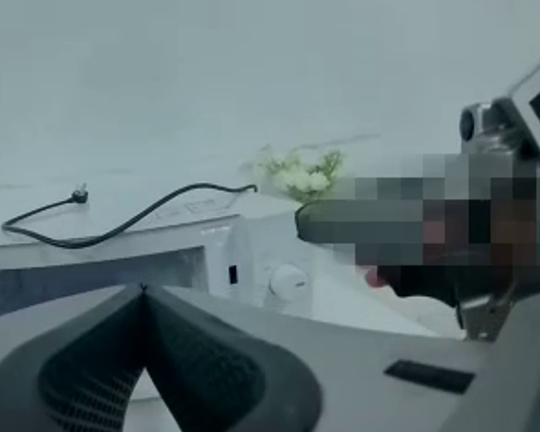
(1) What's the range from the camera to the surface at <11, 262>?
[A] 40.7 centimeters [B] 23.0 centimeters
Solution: [B] 23.0 centimeters
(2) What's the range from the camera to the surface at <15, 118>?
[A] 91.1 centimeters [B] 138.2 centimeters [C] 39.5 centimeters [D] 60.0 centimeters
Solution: [C] 39.5 centimeters
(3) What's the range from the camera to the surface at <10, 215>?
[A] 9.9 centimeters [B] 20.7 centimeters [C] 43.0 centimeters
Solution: [C] 43.0 centimeters
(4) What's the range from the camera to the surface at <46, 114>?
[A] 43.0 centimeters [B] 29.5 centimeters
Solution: [A] 43.0 centimeters
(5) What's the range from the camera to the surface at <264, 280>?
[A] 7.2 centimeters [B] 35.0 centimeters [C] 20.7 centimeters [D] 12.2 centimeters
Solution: [B] 35.0 centimeters
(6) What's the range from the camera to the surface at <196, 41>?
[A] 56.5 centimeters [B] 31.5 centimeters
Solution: [A] 56.5 centimeters
